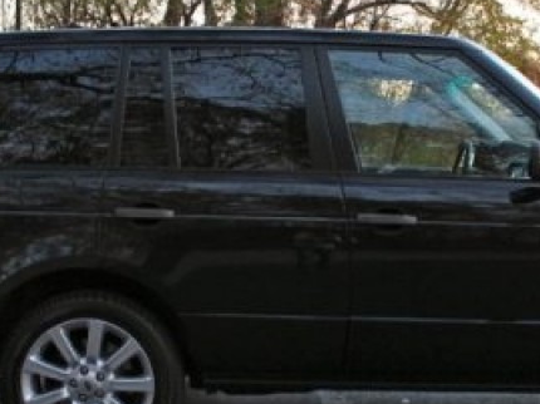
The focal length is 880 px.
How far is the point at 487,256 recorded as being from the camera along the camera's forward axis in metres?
3.83

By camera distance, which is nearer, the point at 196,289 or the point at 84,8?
the point at 196,289

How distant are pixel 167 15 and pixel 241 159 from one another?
593 inches

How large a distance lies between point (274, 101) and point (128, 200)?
797mm

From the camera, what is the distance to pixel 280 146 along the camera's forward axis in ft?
13.3

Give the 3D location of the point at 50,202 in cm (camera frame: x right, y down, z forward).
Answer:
(-97, 1, 406)

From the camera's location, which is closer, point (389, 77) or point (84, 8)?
point (389, 77)

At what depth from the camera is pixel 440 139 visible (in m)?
4.01

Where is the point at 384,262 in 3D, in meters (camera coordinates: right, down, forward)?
(0.51, 0.27, 3.88)

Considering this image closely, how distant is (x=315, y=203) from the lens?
3.91 m

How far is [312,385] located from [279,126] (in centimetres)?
122

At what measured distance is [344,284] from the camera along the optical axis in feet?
12.8

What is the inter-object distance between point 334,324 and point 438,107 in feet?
3.65

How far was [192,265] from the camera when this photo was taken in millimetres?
3980

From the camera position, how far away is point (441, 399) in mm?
5141

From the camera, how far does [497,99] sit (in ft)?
13.2

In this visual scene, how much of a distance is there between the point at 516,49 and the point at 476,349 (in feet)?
61.1

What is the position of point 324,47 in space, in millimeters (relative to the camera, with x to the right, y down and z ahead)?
(261, -723, 4155)

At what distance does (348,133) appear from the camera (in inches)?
158

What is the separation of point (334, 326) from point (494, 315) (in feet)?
2.36

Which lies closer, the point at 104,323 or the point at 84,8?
the point at 104,323
